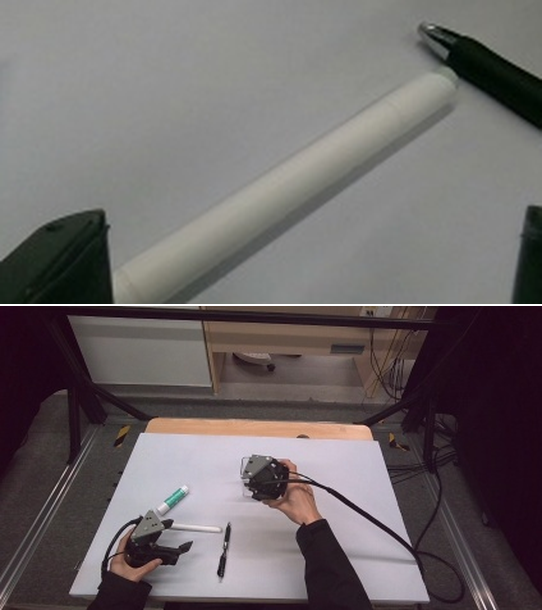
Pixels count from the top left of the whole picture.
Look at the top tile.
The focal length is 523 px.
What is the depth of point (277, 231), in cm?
14.3
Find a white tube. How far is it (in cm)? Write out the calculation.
Position in the image: (288, 175)
Edges: (264, 176), (288, 211)
Size in pixels = √((288 − 264)² + (211 − 176)²) = 42 px
Physical size ≈ 1.2 cm
Depth = focal length × physical size / size in pixels = 523 × 1.2 / 42 = 14.9 cm
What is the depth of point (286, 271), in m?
0.14
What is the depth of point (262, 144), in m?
0.16
